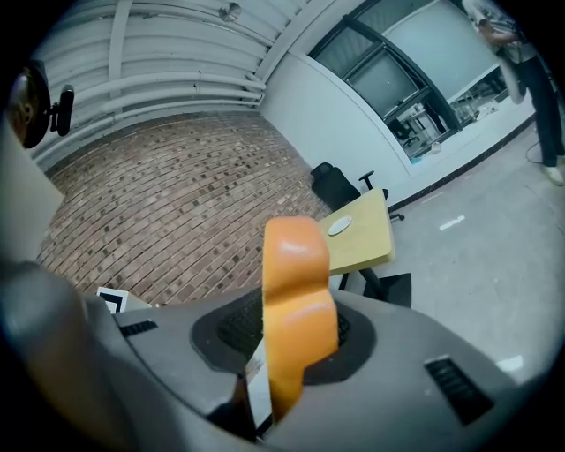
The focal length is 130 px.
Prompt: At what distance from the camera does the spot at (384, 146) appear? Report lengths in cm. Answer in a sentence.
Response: It's 128 cm away.

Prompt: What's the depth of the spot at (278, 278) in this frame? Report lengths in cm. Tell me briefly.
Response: 8 cm.

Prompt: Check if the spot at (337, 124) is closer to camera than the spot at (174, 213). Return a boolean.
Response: false

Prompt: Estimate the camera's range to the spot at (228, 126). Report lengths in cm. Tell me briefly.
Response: Approximately 132 cm.

